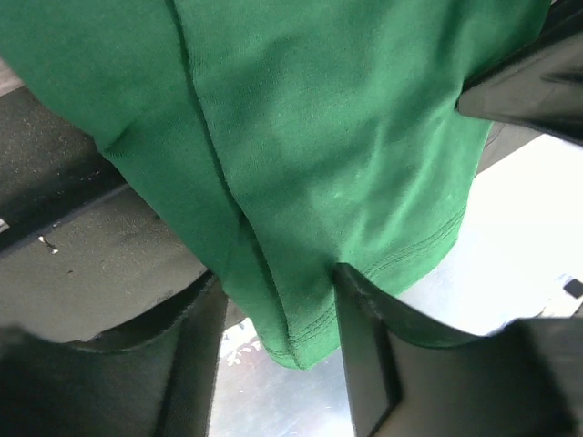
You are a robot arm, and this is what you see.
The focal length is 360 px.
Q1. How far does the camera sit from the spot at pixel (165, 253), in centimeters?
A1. roughly 14.2 centimeters

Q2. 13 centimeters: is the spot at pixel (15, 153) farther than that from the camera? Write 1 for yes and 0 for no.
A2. 0

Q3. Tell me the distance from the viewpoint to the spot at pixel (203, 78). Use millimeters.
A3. roughly 103 millimeters

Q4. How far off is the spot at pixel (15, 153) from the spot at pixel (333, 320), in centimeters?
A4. roughly 12.5 centimeters

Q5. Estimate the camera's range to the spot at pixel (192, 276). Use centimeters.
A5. roughly 15.6 centimeters

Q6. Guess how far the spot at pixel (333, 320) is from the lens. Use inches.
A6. roughly 6.0 inches

